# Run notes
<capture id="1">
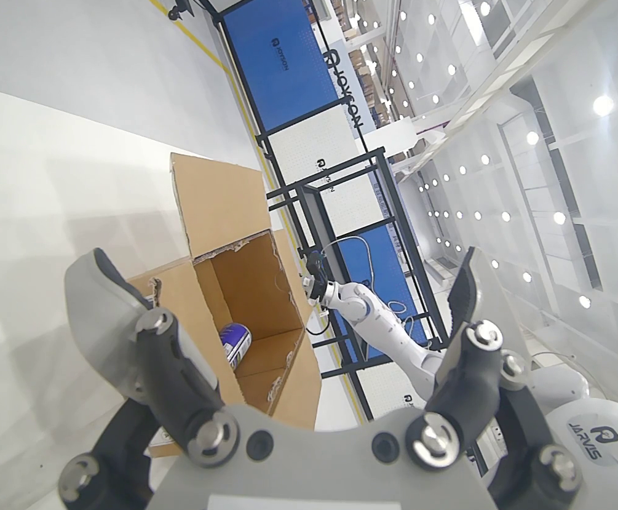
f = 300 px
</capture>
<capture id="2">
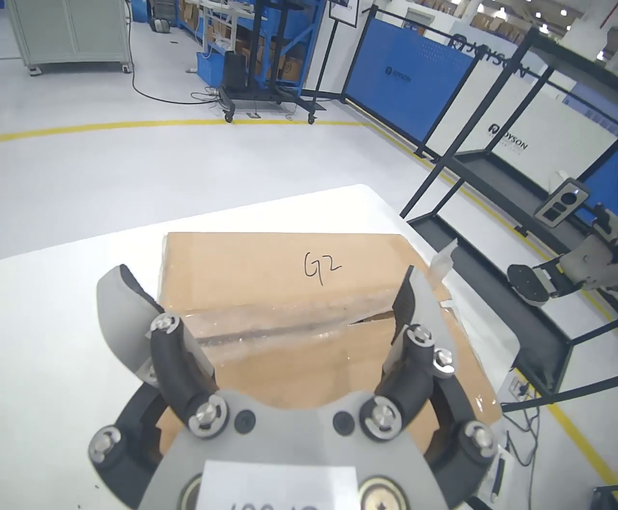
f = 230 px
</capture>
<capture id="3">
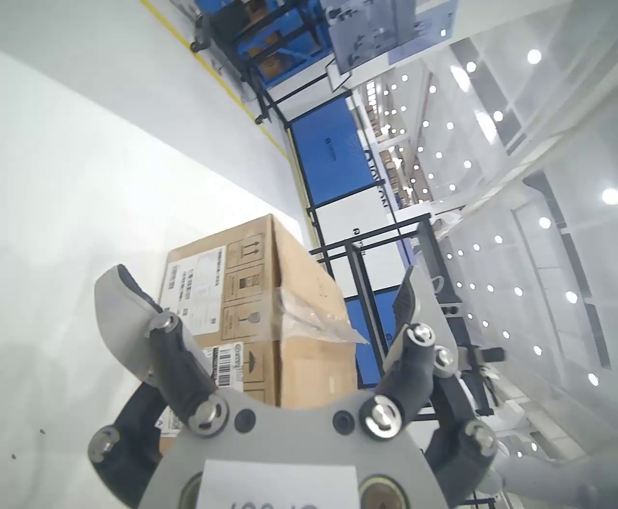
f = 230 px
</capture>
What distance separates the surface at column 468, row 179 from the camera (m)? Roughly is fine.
In camera coordinates, the surface at column 468, row 179 has a depth of 4.6 m.
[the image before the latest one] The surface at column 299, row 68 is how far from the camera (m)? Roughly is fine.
The surface at column 299, row 68 has a depth from the camera of 2.8 m.
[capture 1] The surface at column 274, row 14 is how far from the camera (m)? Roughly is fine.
The z-distance from the camera to the surface at column 274, row 14 is 3.1 m.
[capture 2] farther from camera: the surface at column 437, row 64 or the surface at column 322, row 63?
Seen from the camera, of the surface at column 437, row 64 and the surface at column 322, row 63 the further one is the surface at column 322, row 63.
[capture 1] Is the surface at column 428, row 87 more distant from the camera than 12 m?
no
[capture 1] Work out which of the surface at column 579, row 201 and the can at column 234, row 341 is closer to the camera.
In the depth comparison of the surface at column 579, row 201 and the can at column 234, row 341, the closer one is the can at column 234, row 341.
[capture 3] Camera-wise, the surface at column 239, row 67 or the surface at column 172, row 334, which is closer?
In the comparison between the surface at column 239, row 67 and the surface at column 172, row 334, the closer to the camera is the surface at column 172, row 334.
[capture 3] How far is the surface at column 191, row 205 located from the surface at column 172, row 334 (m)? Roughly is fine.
Between the surface at column 191, row 205 and the surface at column 172, row 334, the distance is 0.3 m.
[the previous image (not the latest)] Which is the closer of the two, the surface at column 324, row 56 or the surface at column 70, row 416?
Of the surface at column 324, row 56 and the surface at column 70, row 416, the lower depth value goes to the surface at column 70, row 416.
